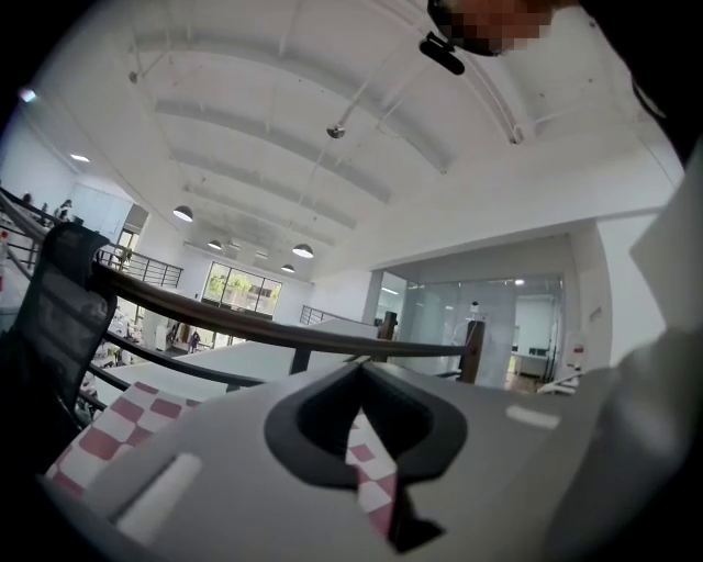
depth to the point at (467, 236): 1.69 m
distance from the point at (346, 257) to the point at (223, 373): 4.26 m
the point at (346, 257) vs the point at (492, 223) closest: the point at (492, 223)
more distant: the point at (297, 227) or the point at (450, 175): the point at (297, 227)
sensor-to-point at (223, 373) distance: 0.44 m
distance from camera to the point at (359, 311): 3.69 m
